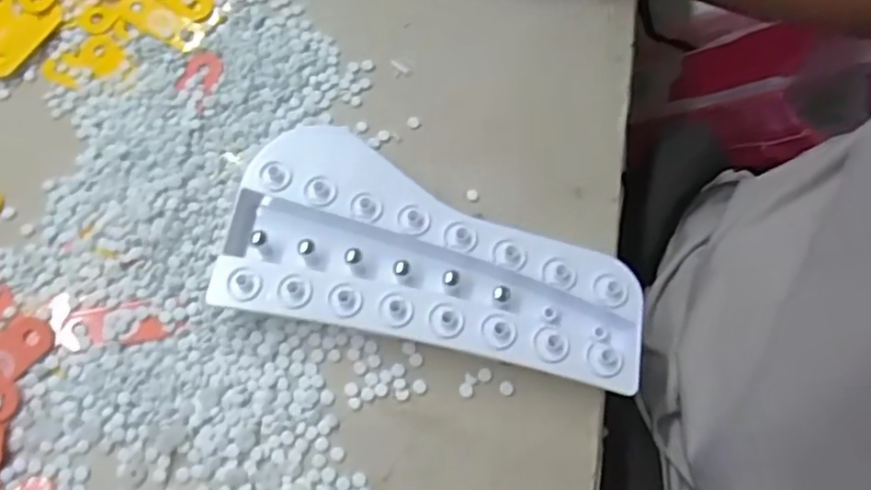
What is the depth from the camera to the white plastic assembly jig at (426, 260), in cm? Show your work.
Edge pixels: (233, 211), (643, 303)
Actual size parallel to the image plane: about 23.9 cm
Size in pixels = sqrt((643 - 233)^2 + (303 - 211)^2) = 420 px
Focal length: about 660 px
Distance = focal length * actual size / size in pixels = 660 * 23.9 / 420 = 37.6 cm
